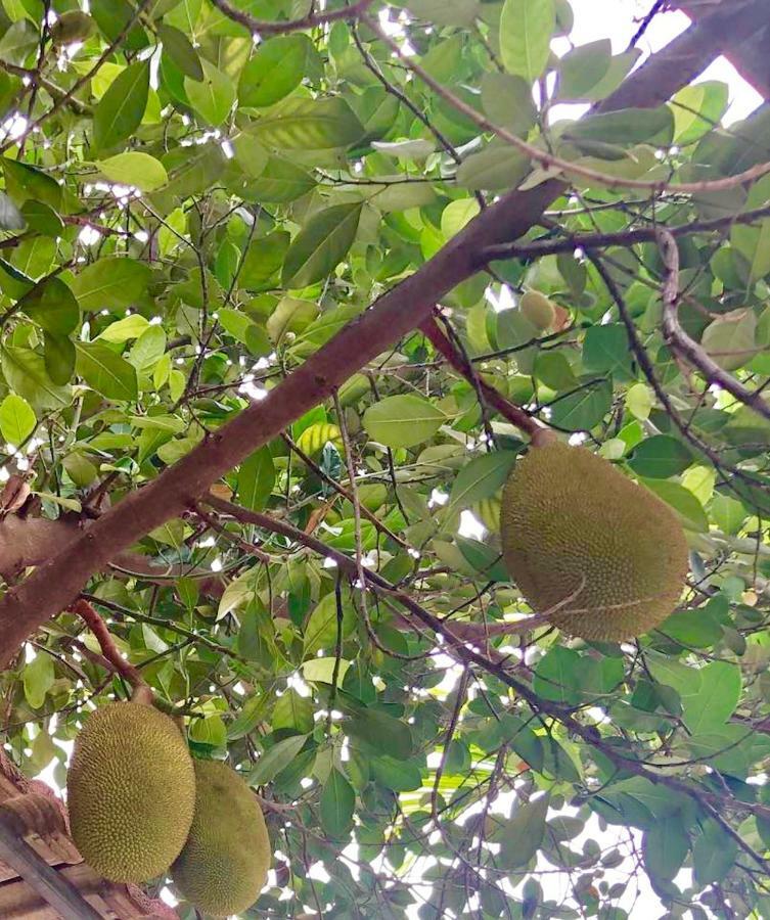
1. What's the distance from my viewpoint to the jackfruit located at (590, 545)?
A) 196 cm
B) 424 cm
A
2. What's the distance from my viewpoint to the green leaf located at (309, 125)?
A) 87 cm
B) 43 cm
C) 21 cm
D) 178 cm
D
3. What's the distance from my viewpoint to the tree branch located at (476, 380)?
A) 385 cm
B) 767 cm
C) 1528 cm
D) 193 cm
D
